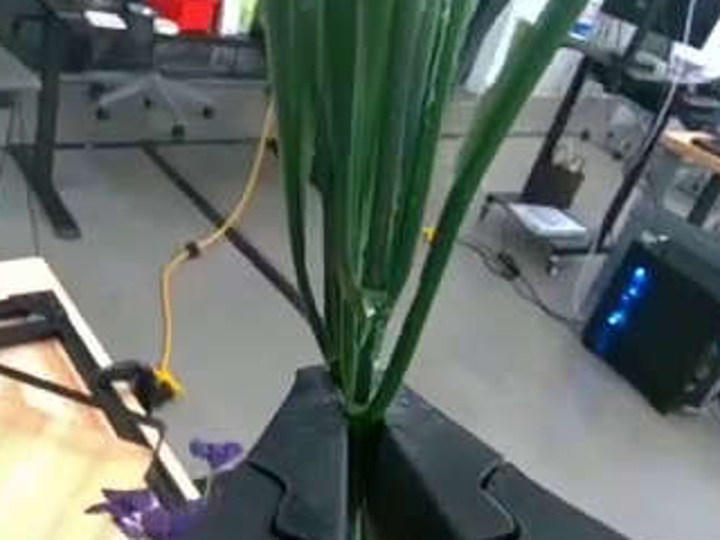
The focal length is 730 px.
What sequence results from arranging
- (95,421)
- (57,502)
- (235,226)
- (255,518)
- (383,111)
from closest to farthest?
(255,518), (383,111), (57,502), (95,421), (235,226)

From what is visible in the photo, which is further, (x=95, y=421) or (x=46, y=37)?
(x=46, y=37)

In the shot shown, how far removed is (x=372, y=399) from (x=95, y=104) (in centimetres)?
372.0

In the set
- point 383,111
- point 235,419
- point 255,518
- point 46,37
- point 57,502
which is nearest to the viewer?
point 255,518

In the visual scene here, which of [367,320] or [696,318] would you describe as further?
[696,318]

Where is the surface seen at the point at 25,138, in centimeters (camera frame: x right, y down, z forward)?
(-145.3, -57.2, 303.7)

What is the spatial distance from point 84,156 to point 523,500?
329.2cm

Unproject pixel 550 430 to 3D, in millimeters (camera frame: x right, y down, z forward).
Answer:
(613, 526, 2444)

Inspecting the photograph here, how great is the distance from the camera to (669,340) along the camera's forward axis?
2.701 m

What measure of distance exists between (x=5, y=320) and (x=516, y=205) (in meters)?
2.981

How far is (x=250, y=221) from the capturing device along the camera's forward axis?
3026 mm

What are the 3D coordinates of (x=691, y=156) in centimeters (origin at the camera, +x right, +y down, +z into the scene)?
(122.5, -42.3, 282.9)

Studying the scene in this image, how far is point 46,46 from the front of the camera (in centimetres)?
255.8

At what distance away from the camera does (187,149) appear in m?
3.442

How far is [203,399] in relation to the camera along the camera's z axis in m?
2.069

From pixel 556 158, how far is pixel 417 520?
3.800 metres

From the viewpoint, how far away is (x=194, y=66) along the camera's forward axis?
13.015ft

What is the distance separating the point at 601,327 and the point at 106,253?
1899mm

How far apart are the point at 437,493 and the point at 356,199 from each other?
42mm

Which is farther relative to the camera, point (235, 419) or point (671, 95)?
point (671, 95)

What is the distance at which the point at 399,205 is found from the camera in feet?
0.318

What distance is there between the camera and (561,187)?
3661mm

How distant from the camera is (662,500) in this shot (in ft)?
7.622
